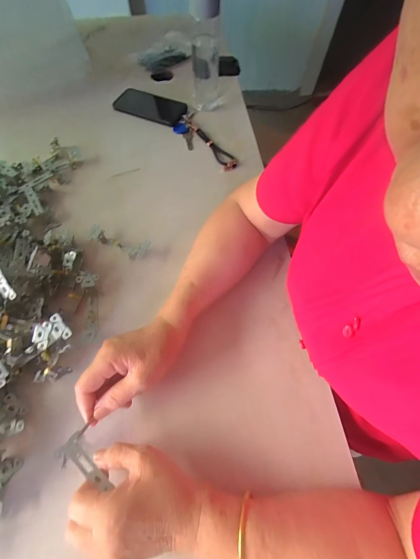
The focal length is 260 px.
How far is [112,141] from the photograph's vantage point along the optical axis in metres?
0.697

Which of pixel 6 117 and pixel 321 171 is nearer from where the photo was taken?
pixel 321 171

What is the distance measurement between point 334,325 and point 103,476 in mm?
298

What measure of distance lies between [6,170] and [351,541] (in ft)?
2.408

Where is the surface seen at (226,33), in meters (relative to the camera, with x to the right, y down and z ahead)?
(0.035, -0.531, 0.557)

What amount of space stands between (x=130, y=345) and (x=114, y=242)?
21.0cm

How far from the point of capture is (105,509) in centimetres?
23.2

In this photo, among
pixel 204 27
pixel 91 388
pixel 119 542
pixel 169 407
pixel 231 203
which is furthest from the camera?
pixel 204 27

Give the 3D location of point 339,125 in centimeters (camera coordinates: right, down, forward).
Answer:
(11.3, -13.4, 22.6)

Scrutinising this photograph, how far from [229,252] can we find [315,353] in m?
0.182

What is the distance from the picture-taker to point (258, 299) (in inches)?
15.83

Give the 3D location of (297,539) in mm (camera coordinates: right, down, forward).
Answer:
(82, 244, 243)

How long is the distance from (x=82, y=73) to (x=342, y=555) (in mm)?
915

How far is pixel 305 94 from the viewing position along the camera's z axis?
1928mm

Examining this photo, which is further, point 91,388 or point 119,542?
point 91,388

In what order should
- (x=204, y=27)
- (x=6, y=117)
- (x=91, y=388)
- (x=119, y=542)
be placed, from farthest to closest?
(x=6, y=117) > (x=204, y=27) > (x=91, y=388) > (x=119, y=542)

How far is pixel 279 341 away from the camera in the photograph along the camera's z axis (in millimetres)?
382

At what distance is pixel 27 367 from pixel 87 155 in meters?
0.412

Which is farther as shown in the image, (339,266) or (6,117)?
(6,117)

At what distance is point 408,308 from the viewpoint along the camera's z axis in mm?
204

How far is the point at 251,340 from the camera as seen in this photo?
14.95 inches

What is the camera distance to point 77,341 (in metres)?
0.370

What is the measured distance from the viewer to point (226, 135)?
22.71 inches
